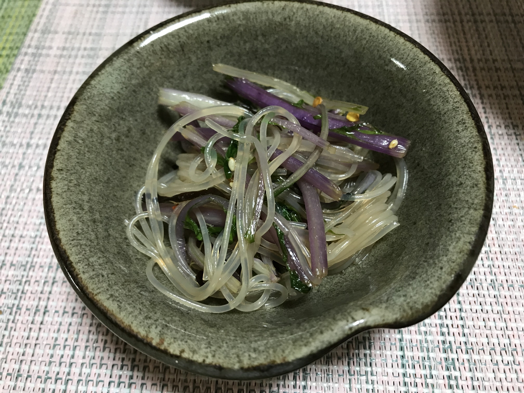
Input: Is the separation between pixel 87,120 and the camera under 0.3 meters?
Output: Yes
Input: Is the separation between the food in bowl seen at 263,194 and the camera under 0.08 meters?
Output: No
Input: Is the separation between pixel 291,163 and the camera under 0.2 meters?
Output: Yes
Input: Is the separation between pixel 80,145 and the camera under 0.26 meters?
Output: Yes
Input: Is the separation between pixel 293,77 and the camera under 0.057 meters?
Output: No
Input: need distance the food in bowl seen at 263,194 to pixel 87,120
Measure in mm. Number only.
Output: 52
